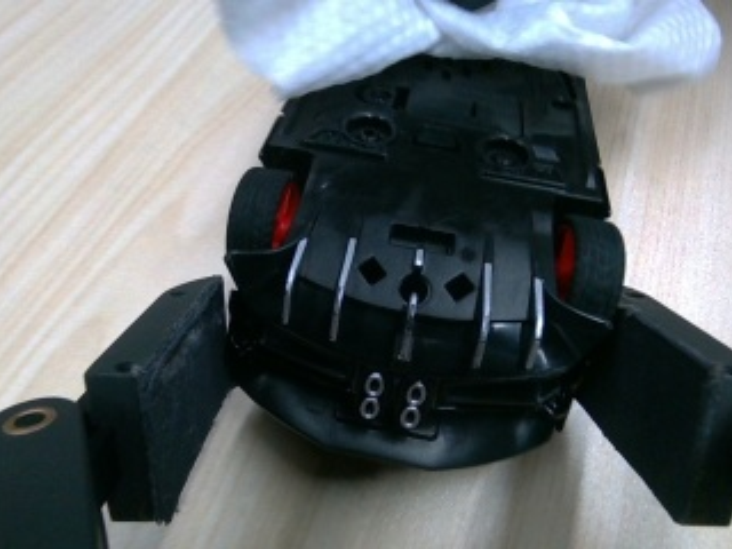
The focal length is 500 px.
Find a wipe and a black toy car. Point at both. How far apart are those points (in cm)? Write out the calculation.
Wipe: pixel (312, 42), depth ≈ 10.5 cm
Black toy car: pixel (426, 245), depth ≈ 7.7 cm
Offset in the image plane ≈ 4.9 cm
Depth offset = 10.5 − 7.7 = 2.8 cm
Distance = √(offset in the image plane² + depth offset²) = √(4.9² + 2.8²) = 5.6 cm
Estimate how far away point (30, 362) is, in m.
0.121
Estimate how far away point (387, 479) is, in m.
0.105
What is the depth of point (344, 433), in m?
0.081
